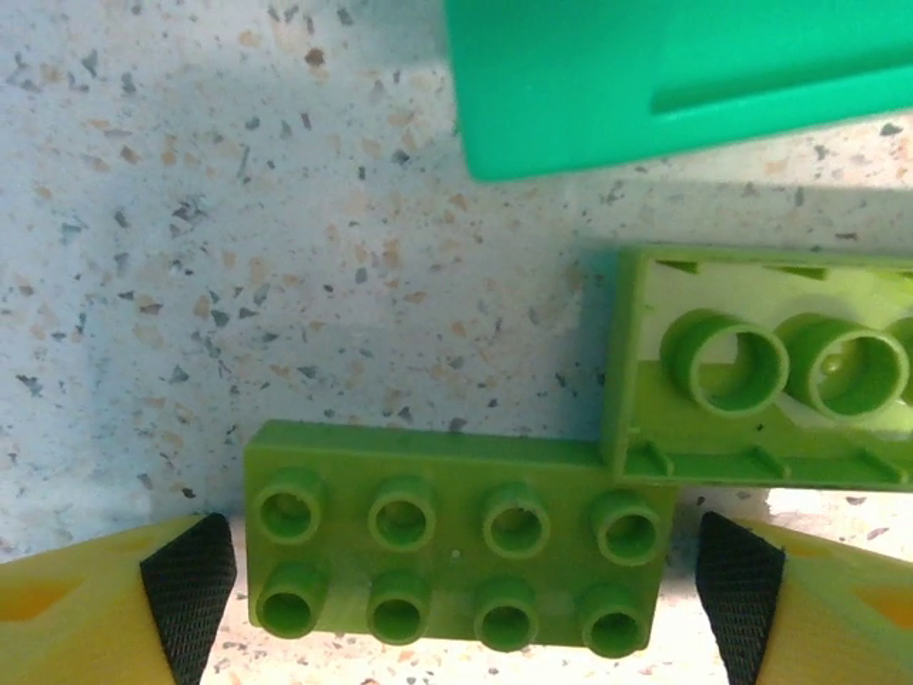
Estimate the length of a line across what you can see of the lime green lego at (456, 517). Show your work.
True size ≈ 3.1 cm
Endpoints: (448, 637), (462, 436)
Size in pixels = √((462 − 448)² + (637 − 436)²) = 201 px
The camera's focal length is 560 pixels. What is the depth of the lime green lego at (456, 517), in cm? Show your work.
Depth = focal length × true size / size in pixels = 560 × 3.1 / 201 = 8.6 cm
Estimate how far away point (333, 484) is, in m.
0.080
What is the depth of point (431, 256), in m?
0.082
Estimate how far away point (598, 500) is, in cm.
8.0
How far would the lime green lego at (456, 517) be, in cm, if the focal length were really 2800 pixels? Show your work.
Depth = focal length × true size / size in pixels = 2800 × 3.1 / 201 = 43.2 cm
